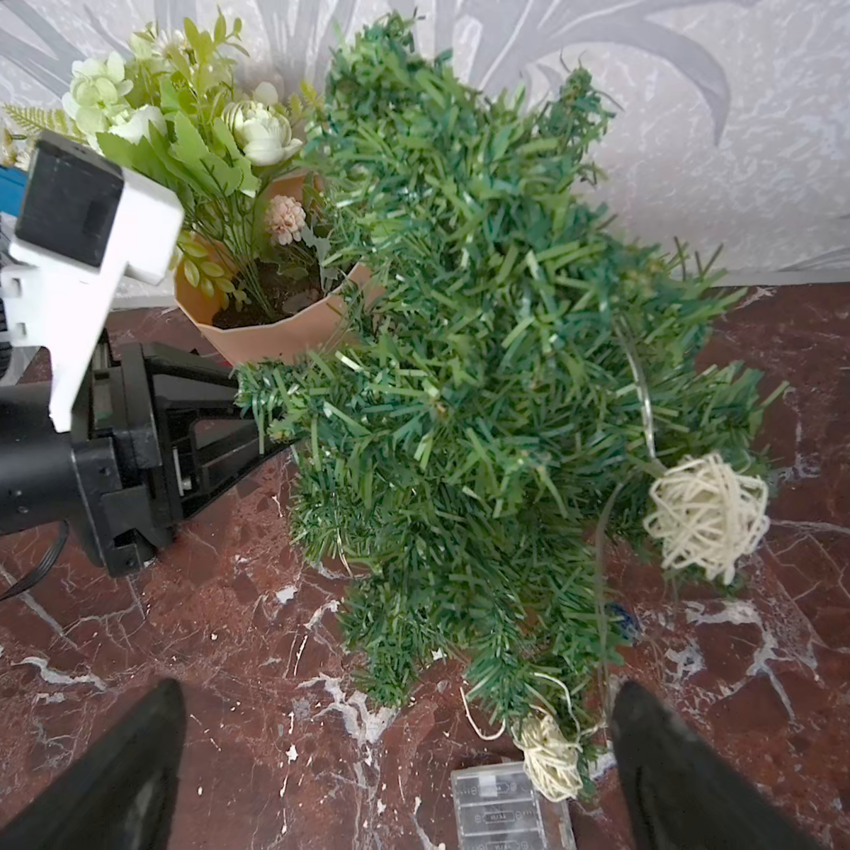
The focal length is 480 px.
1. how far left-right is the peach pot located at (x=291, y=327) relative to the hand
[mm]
87 millimetres left.
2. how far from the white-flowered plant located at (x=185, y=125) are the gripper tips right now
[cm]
Approximately 36.7 centimetres.
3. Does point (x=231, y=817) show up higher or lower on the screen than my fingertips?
Lower.
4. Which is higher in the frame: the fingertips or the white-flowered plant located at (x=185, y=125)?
The white-flowered plant located at (x=185, y=125).
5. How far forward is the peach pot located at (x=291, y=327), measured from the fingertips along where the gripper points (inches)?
Approximately 12.6 inches.
